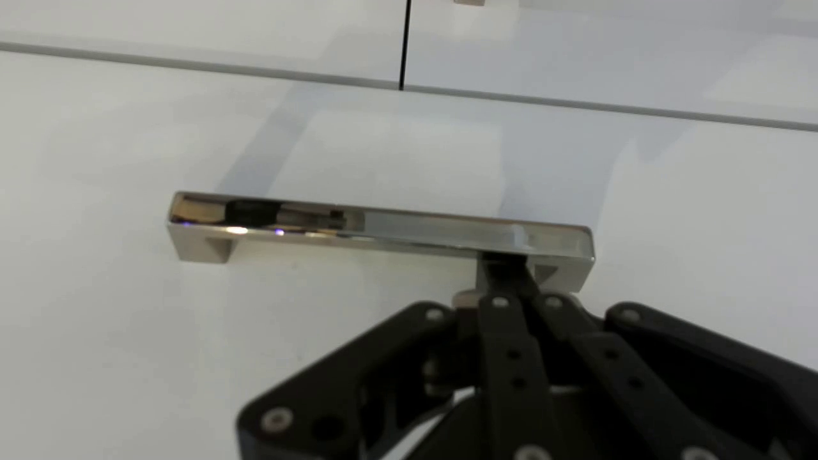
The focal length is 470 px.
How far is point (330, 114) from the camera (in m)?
0.207
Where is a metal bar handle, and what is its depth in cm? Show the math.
Location: (397, 228)
Opposite edges: (167, 225), (594, 258)
Span in pixels = sqrt((594 - 167)^2 + (258 - 225)^2) = 428 px
Actual span ≈ 14.1 cm
Distance from the camera = focal length * actual span / span in pixels = 470 * 14.1 / 428 = 15.5 cm
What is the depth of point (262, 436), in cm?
8.1
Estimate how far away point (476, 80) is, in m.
0.220
